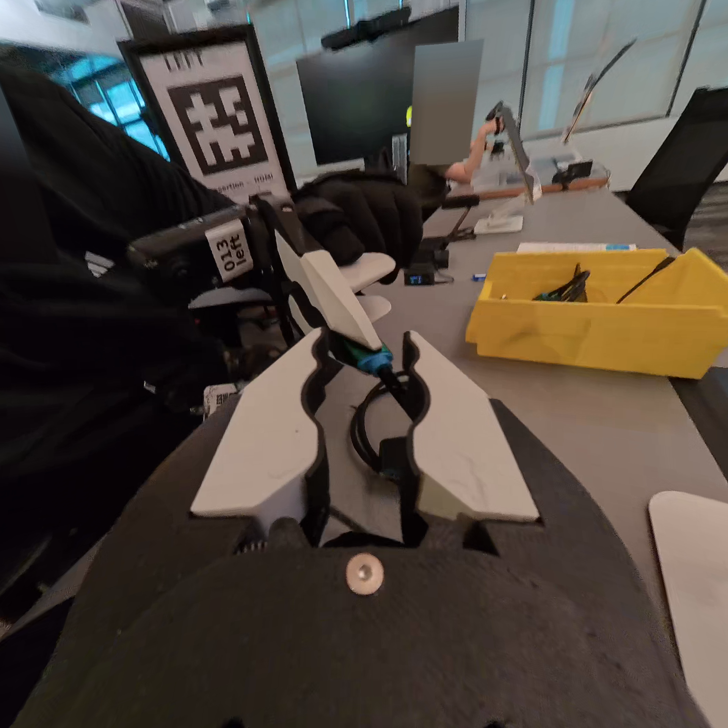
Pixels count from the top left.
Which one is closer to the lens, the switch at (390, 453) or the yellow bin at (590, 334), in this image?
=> the switch
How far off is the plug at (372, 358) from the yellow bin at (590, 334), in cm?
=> 38.6 cm
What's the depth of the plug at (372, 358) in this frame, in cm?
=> 14.7 cm
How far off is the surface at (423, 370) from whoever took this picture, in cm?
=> 10.5 cm
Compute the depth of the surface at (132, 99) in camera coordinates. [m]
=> 4.283 m
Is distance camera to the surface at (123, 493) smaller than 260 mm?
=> nope
